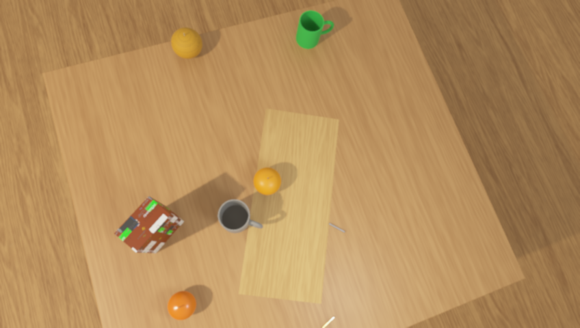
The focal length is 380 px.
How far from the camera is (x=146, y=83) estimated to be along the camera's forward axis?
104.6 cm

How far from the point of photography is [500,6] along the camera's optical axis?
6.456ft

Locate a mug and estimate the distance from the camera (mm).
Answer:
(311,24), 1111 mm

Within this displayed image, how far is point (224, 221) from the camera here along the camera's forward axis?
0.976 metres

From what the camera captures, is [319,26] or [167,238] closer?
[167,238]

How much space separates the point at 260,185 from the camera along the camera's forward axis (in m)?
0.953

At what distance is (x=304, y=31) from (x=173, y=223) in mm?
606

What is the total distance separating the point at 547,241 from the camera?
1.696 m

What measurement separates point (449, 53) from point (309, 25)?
105.2 centimetres

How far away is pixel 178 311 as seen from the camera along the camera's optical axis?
867 mm

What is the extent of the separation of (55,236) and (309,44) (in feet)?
4.030

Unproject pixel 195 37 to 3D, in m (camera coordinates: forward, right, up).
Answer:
(1.019, -0.250, 0.335)

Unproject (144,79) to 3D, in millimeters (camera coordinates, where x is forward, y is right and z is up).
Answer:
(1048, -397, 231)

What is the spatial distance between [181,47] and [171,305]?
64.3 cm

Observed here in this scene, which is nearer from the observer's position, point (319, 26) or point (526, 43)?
point (319, 26)

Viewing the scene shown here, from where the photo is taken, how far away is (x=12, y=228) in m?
1.495

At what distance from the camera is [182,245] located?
957mm

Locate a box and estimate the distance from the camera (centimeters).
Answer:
(149,227), 79.6 centimeters

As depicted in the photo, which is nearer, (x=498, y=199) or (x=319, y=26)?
(x=319, y=26)
